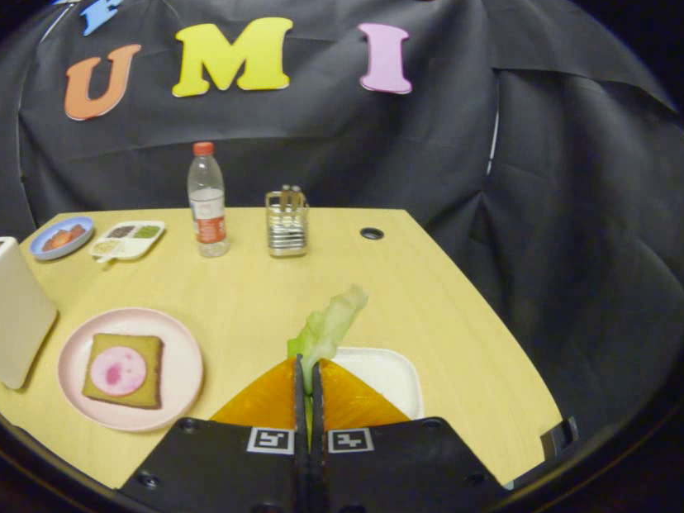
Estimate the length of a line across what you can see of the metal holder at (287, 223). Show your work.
Real span ≈ 7.9 cm
Edges: (266, 222), (307, 220)
Span in the image = √((307 - 266)² + (222 - 220)²) = 41 px
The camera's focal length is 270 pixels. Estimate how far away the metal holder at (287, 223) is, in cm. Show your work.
Distance = focal length × real span / span in the image = 270 × 7.9 / 41 = 52.0 cm
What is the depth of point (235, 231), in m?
0.60
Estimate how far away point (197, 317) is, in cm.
33.6
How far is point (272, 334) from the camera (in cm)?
32.4
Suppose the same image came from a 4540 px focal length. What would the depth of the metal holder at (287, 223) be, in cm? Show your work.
Distance = focal length × real span / span in the image = 4540 × 7.9 / 41 = 874.8 cm
